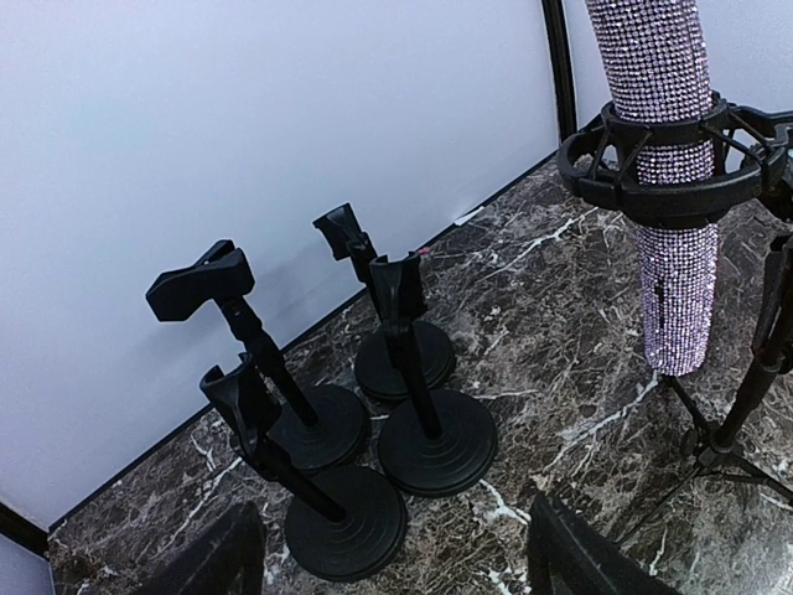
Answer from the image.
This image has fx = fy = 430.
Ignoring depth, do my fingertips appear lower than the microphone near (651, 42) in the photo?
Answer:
Yes.
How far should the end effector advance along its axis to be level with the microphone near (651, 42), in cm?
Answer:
6.9 cm from the fingertips.
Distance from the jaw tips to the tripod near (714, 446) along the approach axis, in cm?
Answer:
12.1 cm from the fingertips.
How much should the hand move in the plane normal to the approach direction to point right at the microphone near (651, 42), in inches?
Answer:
Go 3.4 in to the right and 4.8 in up.
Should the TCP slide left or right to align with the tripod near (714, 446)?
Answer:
For the tripod near (714, 446), it's right.
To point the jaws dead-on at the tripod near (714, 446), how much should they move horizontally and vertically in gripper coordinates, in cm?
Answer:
The sideways and vertical offset from the gripper's axis to the tripod near (714, 446) is 25.3 cm to the right and 12.0 cm down.
